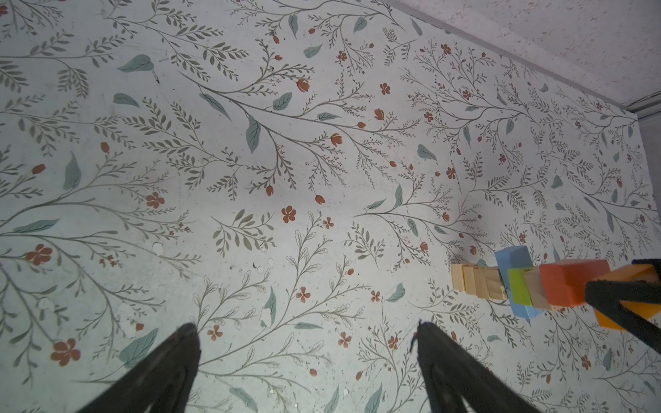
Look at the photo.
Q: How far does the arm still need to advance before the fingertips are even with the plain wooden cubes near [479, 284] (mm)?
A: 130 mm
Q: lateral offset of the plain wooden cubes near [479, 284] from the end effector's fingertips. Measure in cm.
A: Right: 18.9 cm
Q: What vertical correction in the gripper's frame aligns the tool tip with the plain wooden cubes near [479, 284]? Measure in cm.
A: Down: 10.4 cm
